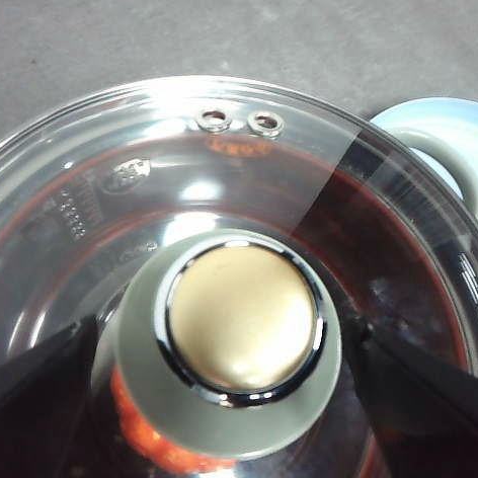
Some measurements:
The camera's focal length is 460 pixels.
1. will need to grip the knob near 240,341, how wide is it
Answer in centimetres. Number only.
3.7
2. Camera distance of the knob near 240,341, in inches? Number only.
4.5
